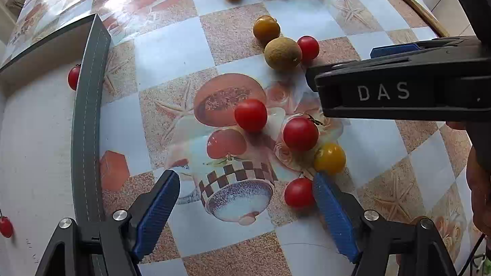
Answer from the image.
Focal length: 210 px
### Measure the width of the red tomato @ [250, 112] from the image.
2.1 centimetres.

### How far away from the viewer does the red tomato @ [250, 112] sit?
13.2 centimetres.

